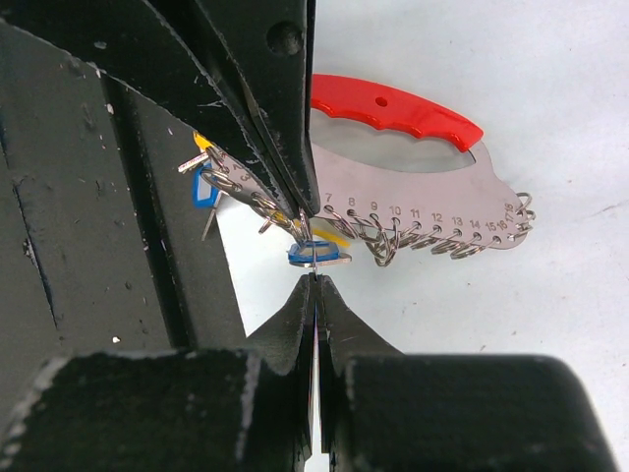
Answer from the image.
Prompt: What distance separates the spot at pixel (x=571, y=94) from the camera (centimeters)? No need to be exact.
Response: 21 centimeters

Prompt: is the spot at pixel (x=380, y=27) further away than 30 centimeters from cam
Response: Nope

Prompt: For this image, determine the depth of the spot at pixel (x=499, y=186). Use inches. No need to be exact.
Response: 8 inches

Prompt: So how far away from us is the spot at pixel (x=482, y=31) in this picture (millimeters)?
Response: 209 millimeters

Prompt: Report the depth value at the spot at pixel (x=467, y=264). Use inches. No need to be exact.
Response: 9 inches

